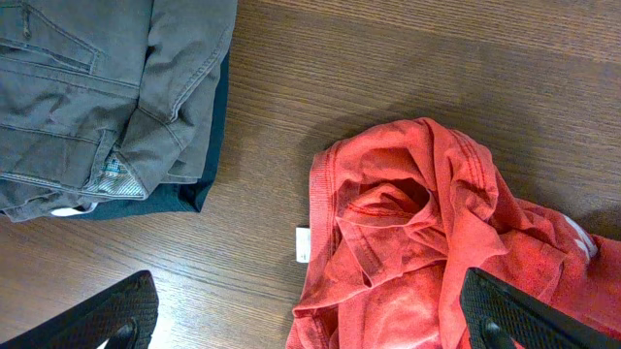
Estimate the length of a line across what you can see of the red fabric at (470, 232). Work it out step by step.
Physical span ~ 21.6 cm
Edge pixels: (312, 234), (585, 232)
Span in pixels = sqrt((585 - 312)**2 + (234 - 232)**2) = 273 px
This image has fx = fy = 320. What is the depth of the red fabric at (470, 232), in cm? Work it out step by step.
Depth = focal length * physical span / span in pixels = 320 * 21.6 / 273 = 25.3 cm
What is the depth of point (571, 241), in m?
0.23
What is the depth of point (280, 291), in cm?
30.5
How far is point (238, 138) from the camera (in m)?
0.29
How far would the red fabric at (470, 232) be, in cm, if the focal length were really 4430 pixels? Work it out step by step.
Depth = focal length * physical span / span in pixels = 4430 * 21.6 / 273 = 350.5 cm
